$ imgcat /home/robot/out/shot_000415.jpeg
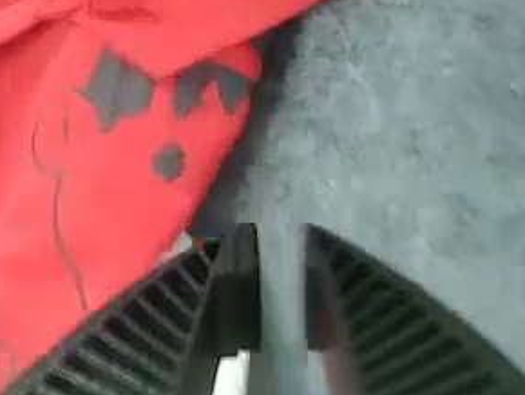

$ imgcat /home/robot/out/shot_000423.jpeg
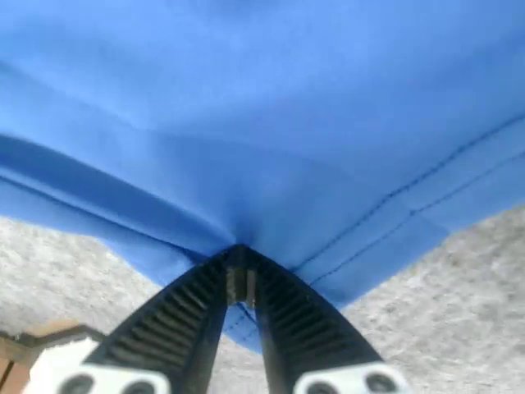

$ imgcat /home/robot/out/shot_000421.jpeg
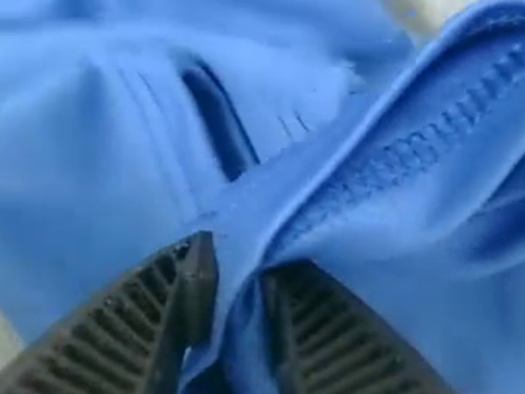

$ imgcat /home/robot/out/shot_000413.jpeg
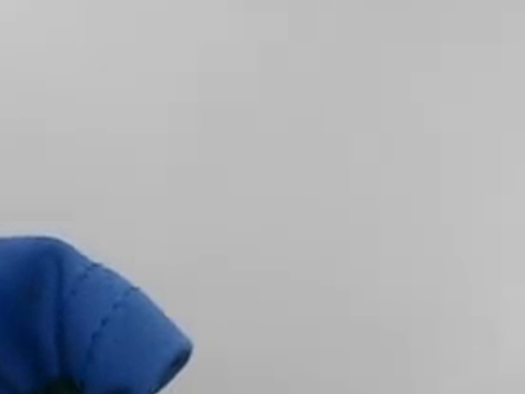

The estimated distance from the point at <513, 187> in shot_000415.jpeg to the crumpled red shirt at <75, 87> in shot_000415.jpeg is 13.4 cm.
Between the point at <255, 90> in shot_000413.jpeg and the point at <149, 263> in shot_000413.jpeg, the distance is 14.4 cm.
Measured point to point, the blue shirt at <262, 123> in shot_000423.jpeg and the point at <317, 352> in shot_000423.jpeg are 5.6 cm apart.
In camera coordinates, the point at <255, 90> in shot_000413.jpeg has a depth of 56.2 cm.
